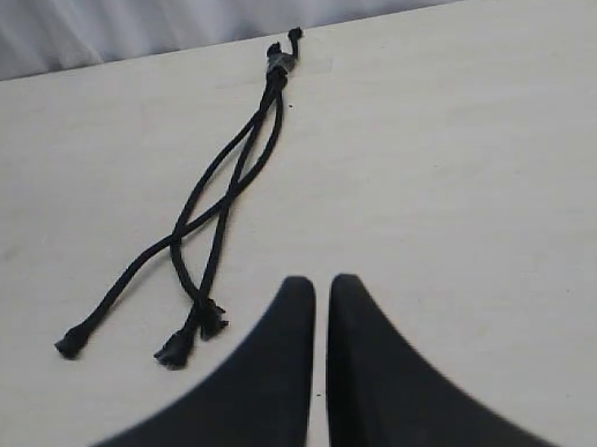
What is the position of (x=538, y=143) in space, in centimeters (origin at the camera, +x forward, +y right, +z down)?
(42.2, 17.9, -6.0)

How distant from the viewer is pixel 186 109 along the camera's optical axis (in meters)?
0.638

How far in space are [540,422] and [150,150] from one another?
441 mm

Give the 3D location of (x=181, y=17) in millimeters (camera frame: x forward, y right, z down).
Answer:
(760, -158, -279)

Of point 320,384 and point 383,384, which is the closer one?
point 383,384

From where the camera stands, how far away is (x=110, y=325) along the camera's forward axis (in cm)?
40.4

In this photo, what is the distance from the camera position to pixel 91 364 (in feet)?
1.251

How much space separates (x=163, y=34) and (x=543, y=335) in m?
0.658

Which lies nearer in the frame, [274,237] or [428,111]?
[274,237]

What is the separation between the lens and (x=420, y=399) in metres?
0.073

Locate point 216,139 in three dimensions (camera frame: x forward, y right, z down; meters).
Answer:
(0.565, -0.082, -0.084)

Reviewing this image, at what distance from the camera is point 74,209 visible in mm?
535

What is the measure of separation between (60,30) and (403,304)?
2.298 ft

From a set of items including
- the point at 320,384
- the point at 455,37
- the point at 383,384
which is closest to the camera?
the point at 383,384

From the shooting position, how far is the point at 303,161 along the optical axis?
1.613 ft

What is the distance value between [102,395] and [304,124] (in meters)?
0.296

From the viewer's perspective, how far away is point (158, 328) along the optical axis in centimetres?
38.8

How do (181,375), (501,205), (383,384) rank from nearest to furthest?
(383,384) → (181,375) → (501,205)

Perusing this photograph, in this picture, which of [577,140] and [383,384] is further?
[577,140]

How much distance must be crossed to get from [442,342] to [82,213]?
35.4 centimetres

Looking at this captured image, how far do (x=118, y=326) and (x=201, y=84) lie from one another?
36.3 cm

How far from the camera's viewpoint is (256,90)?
624 mm

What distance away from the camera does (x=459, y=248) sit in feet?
1.198
